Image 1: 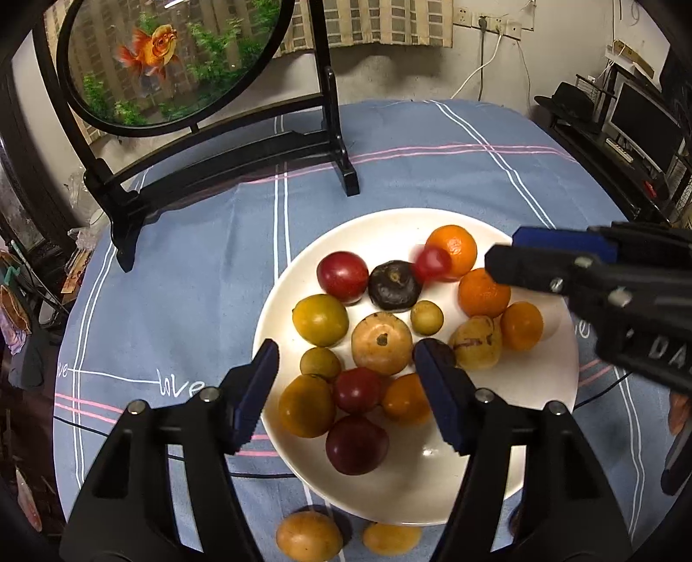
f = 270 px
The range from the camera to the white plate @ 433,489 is 12.8 centimeters.
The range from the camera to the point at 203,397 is 7.1 centimeters.
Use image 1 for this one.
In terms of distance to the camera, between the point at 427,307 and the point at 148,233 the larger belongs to the point at 148,233.
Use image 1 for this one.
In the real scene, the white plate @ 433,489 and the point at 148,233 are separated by 45.0 centimeters, point to point.
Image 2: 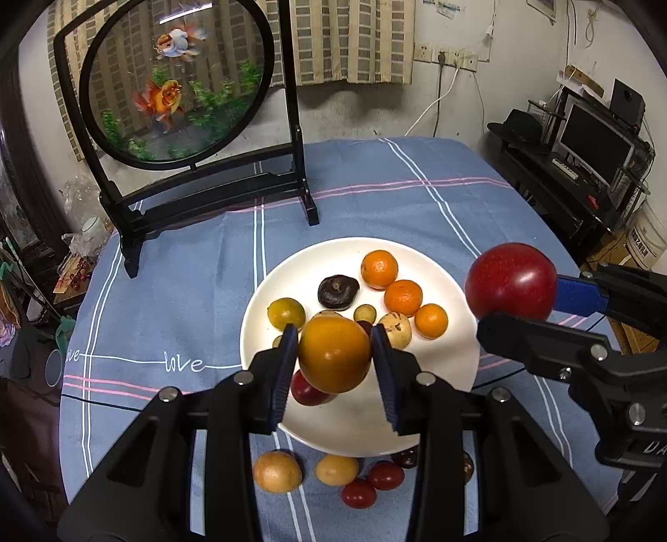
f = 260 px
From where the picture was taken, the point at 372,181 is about 45.0 centimeters away.
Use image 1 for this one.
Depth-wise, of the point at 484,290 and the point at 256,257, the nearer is the point at 484,290.
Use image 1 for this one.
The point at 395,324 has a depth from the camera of 17.6 centimeters.
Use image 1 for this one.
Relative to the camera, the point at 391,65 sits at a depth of 72.1 centimeters.
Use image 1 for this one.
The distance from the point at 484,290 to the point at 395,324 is 7.3 centimeters.
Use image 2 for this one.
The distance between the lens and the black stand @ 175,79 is 22.7 centimeters.
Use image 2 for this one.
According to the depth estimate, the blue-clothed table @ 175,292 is 32.0 centimeters from the camera.
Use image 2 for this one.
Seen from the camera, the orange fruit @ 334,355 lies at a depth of 10.4 centimeters.
